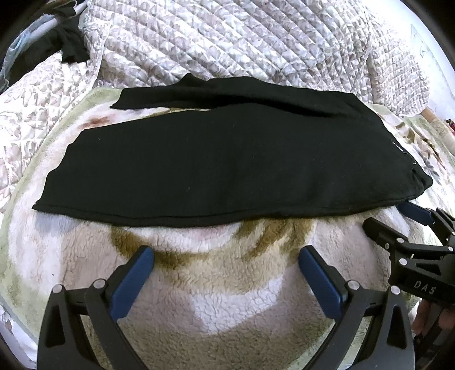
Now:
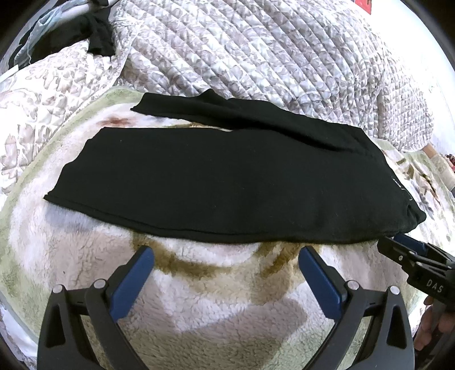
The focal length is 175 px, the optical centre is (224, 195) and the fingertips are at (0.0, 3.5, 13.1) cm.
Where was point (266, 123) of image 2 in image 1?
[249, 97]
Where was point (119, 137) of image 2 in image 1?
[98, 136]
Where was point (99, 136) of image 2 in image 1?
[79, 139]
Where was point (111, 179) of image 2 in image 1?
[90, 177]
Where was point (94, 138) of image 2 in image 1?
[75, 142]
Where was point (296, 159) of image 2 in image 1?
[282, 128]
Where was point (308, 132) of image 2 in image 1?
[296, 101]
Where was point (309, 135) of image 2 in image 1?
[297, 104]
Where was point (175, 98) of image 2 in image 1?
[154, 88]
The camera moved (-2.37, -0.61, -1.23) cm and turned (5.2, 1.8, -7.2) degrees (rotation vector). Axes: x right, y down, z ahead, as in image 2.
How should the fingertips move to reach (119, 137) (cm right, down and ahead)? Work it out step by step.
Match in image 1: (98, 136)
Lens distortion: too large to triangulate
Depth by eye ≈ 18.8 cm
Right of the camera ≈ -13.5 cm
Down from the camera ≈ -7.4 cm
Offset = (right, down, depth) - fingertips = (-13.5, -7.4, 18.8) - (0.0, 3.5, 13.1) = (-13.5, -10.9, 5.7) cm
Would closing now pinch that exact spot? no
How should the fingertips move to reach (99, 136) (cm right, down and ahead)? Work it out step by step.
Match in image 1: (79, 139)
Lens distortion: too large to triangulate
Depth by eye ≈ 18.1 cm
Right of the camera ≈ -16.8 cm
Down from the camera ≈ -7.9 cm
Offset = (right, down, depth) - fingertips = (-16.8, -7.9, 18.1) - (0.0, 3.5, 13.1) = (-16.8, -11.4, 5.0) cm
Would closing now pinch that exact spot? no
